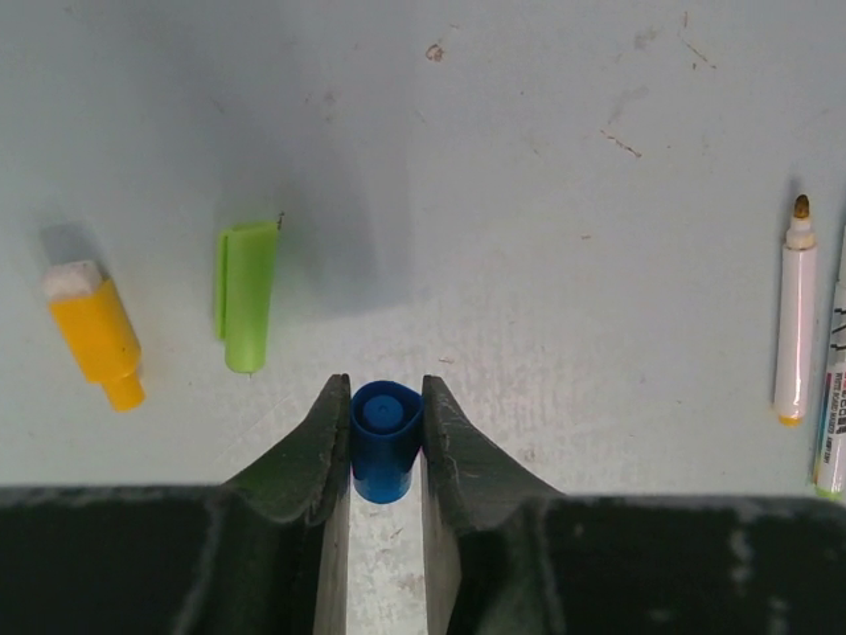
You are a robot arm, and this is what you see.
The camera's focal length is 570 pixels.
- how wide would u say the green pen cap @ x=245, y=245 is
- About 1.4 centimeters.
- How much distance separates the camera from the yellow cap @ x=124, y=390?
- About 15.3 centimeters.
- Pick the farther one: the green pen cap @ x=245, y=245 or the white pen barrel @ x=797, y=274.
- The white pen barrel.
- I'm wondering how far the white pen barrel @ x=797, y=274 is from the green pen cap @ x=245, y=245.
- About 16.7 centimeters.
